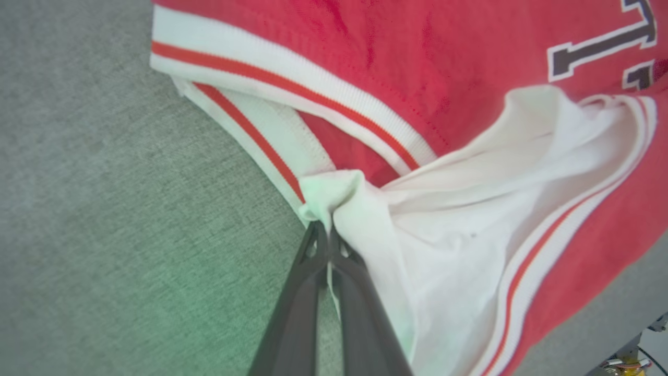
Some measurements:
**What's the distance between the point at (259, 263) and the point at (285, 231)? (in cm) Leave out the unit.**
1.8

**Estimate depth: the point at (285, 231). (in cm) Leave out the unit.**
11.0

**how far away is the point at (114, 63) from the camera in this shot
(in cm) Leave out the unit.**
10.2

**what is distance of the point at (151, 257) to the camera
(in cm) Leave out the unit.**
10.6

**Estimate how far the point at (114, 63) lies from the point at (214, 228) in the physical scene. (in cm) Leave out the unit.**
7.9

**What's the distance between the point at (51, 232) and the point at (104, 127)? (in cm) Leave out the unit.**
5.1

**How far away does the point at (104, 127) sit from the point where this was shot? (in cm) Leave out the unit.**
10.2

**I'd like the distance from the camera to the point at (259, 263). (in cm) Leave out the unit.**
11.0

